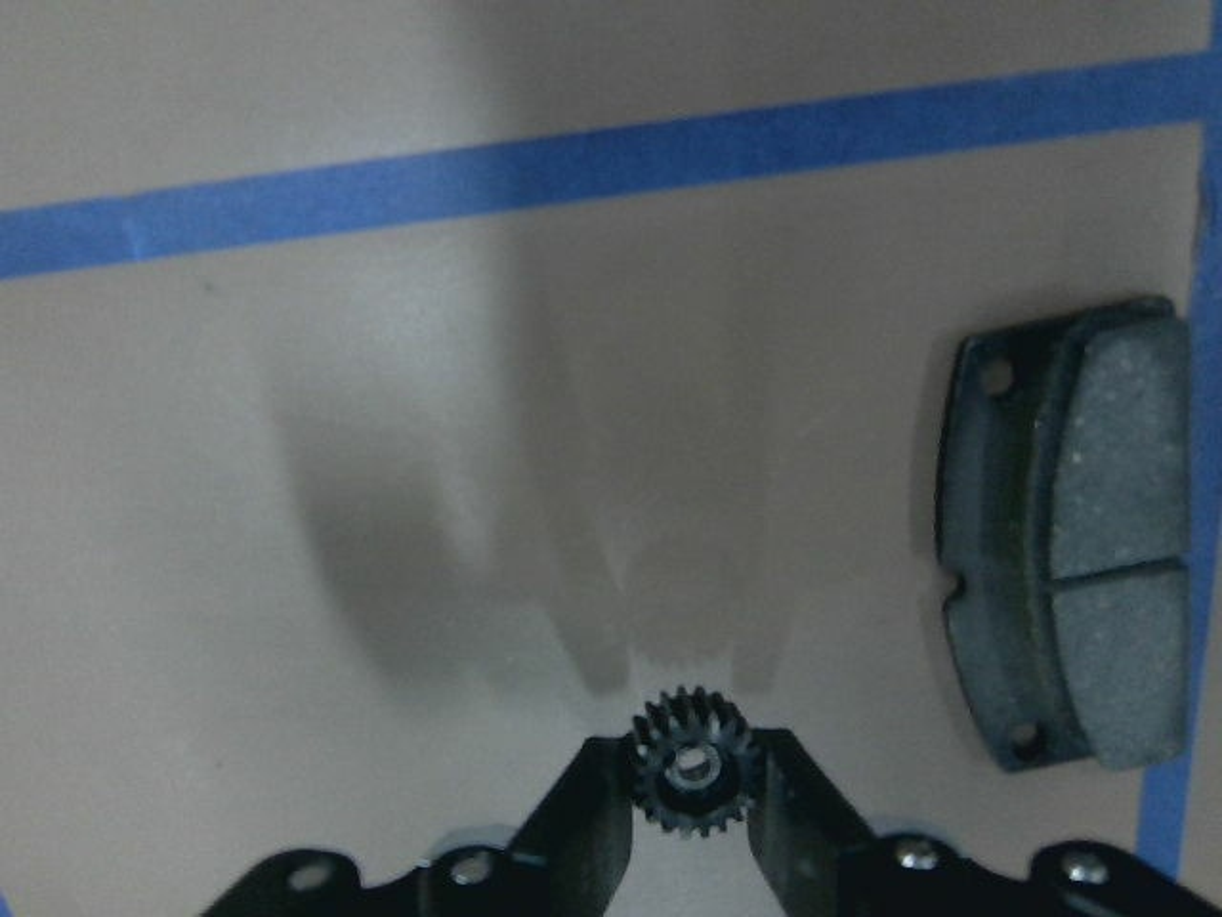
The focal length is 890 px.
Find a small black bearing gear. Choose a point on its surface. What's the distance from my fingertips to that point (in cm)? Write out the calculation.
Where the fingertips would meet: pixel (684, 779), depth ≈ 16.0 cm
Small black bearing gear: pixel (697, 759), depth ≈ 14.2 cm
Forward = object depth - fingertip depth = 14.2 - 16.0 = -1.8 cm
Right of the fingertips ≈ 0.1 cm
Down from the fingertips ≈ -1.0 cm
Straight-line distance = √(forward² + right² + down²) = √((-1.8)² + 0.1² + (-1.0)²) = 2.1 cm
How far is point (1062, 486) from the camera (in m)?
0.148
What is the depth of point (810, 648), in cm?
16.7
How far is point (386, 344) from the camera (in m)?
0.144
